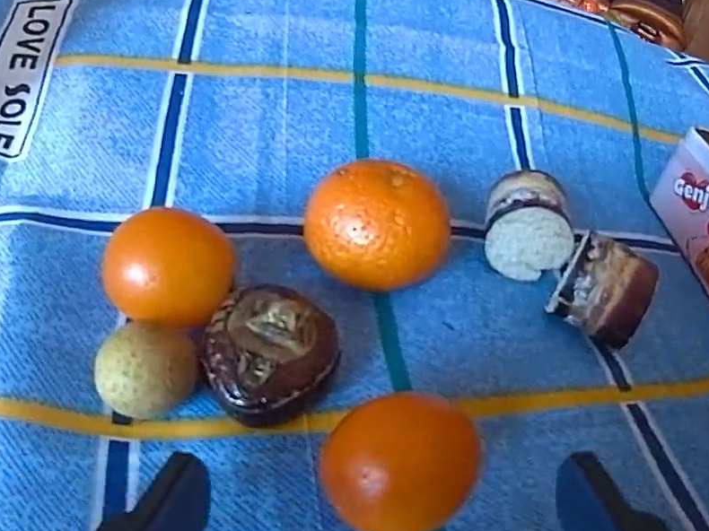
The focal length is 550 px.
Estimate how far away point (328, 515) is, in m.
0.128
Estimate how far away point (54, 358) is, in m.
0.134
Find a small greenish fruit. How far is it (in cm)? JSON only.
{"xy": [144, 369], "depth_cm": 12.2}
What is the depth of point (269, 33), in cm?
22.3
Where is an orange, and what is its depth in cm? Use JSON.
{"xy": [400, 464], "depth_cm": 11.1}
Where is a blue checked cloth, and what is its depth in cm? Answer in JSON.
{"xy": [264, 99], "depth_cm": 21.4}
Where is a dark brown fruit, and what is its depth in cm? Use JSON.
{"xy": [270, 352], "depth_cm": 13.4}
